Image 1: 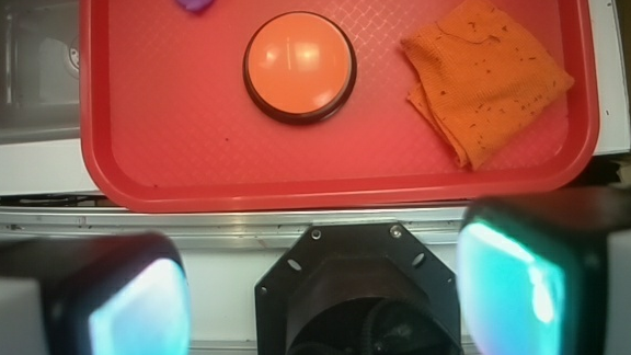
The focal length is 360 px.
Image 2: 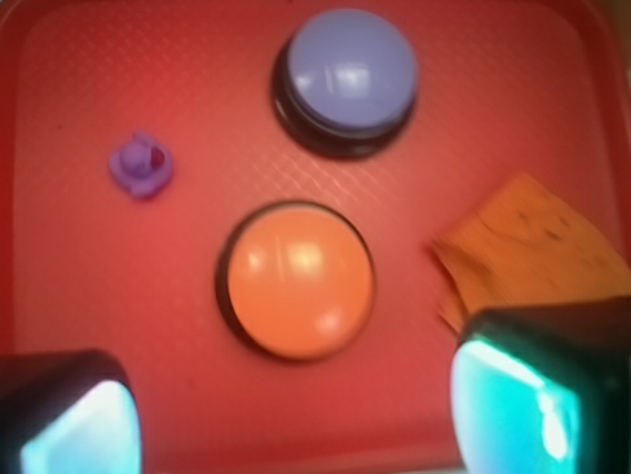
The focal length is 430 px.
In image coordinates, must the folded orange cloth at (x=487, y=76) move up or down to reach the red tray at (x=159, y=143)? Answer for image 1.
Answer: Down.
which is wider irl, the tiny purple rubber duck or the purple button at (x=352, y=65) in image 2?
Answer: The purple button.
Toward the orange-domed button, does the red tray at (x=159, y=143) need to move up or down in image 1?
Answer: Up.
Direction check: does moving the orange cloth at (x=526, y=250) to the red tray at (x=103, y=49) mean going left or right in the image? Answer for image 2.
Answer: Left.
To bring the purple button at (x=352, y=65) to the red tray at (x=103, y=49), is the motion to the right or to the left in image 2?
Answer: Left.
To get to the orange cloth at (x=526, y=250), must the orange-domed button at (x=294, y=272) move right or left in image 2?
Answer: Right.
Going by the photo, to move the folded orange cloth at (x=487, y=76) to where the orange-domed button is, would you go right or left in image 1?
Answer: Left.
